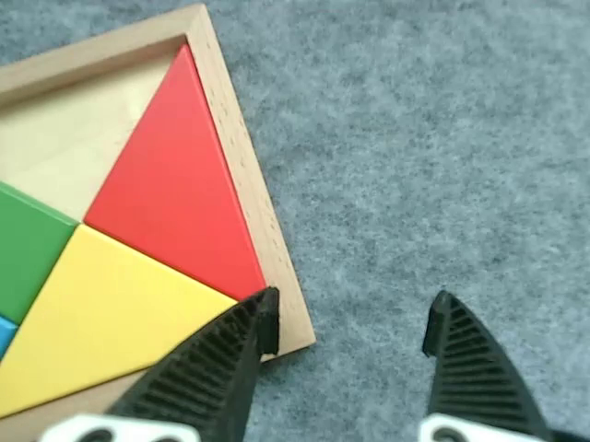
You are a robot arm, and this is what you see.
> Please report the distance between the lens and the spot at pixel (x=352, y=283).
About 0.140 m from the camera.
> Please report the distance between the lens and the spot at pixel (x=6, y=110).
About 0.147 m from the camera.
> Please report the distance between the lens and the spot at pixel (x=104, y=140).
About 0.145 m from the camera.
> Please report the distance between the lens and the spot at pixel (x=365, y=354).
About 0.136 m from the camera.
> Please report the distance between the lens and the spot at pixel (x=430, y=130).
About 0.148 m from the camera.
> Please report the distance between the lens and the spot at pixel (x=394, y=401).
About 0.133 m from the camera.
